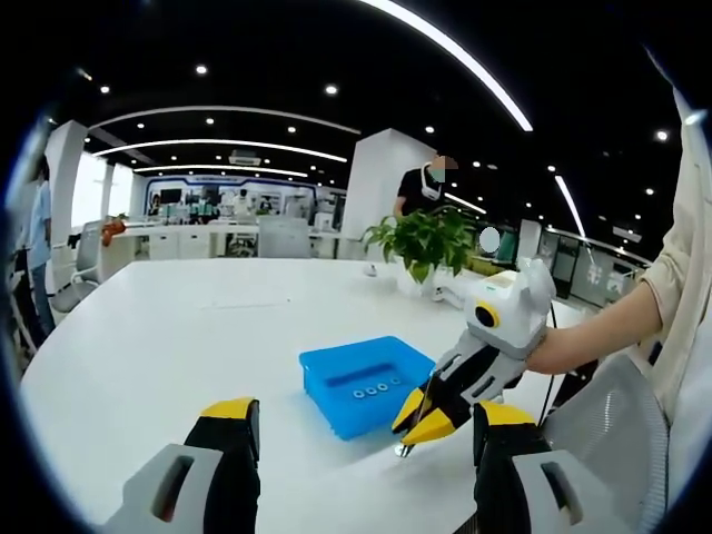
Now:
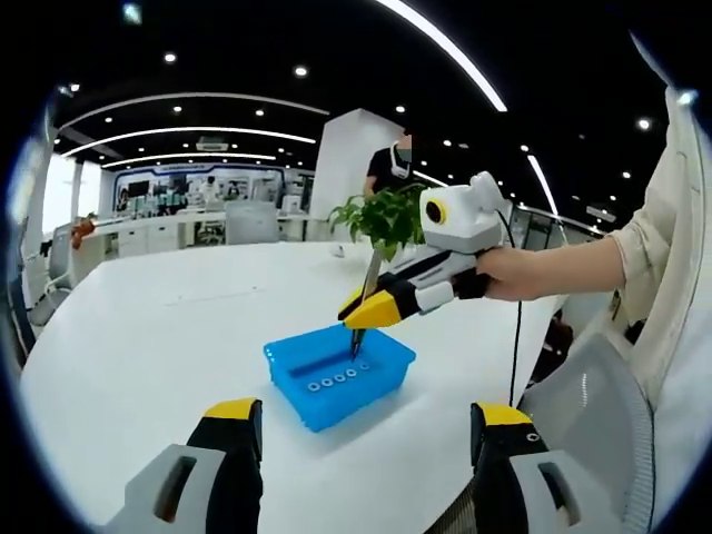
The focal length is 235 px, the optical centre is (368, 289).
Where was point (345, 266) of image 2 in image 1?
[378, 285]
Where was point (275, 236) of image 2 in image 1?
[307, 253]
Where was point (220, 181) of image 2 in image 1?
[253, 195]
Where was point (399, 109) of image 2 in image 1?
[429, 130]
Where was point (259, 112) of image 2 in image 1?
[291, 129]
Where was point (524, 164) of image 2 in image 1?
[552, 184]
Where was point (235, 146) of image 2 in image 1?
[267, 161]
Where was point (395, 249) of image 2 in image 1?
[427, 271]
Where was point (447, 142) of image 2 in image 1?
[476, 164]
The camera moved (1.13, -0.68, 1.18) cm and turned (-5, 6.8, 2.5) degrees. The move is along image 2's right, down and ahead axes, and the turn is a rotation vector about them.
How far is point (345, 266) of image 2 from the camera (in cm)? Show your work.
Match in image 1: (378, 285)
Lens distortion: small
Corrected for the turn = (378, 285) rotated by (5, -6.8, -2.5) degrees = (349, 265)
Disparity in x = 349 - 345 = 4 px, too small to triangulate
Estimated depth ~ 86.8 cm
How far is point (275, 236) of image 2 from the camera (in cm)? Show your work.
Match in image 1: (307, 253)
Lens distortion: too large to triangulate
Estimated depth ~ 168.8 cm
